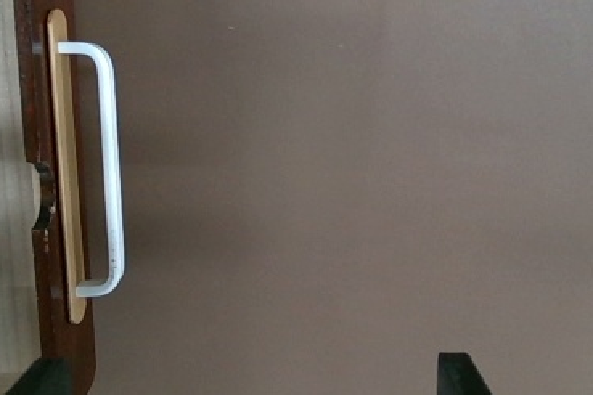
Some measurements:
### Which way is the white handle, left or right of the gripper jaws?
left

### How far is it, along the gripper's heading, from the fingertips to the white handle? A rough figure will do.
25 cm

